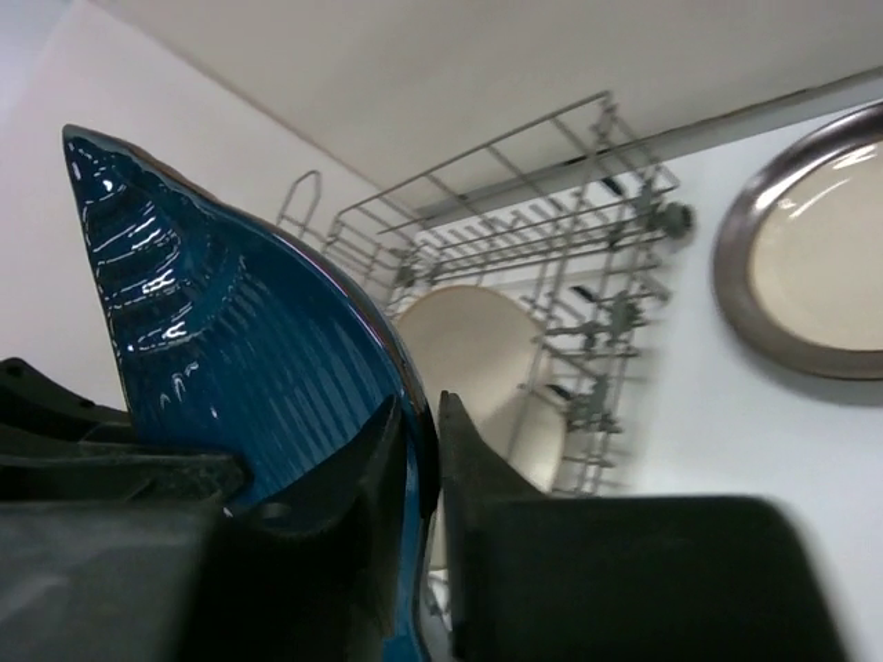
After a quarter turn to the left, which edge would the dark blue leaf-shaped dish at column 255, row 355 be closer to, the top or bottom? bottom
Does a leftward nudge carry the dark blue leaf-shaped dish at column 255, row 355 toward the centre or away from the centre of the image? away from the centre
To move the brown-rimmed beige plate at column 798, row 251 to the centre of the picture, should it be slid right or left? left
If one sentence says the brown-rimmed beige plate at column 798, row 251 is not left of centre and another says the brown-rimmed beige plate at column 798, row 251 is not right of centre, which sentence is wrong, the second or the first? the second
